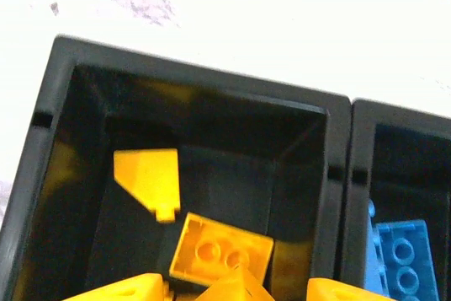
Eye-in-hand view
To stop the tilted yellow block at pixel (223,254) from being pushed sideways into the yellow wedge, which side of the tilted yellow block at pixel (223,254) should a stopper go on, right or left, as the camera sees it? Left
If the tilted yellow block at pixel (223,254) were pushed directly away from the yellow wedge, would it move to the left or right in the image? Right
